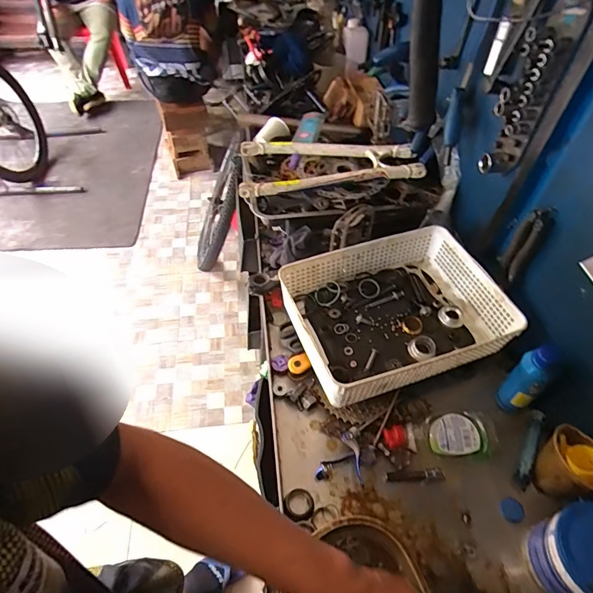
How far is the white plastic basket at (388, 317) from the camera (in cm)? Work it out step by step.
Edges: (300, 345), (492, 278)
Actual size ≈ 34.2 cm
Size in pixels = √((492 - 300)² + (345 - 278)²) = 203 px
Focal length ≈ 400 px
Depth = focal length · actual size / size in pixels = 400 · 34.2 / 203 = 67.4 cm
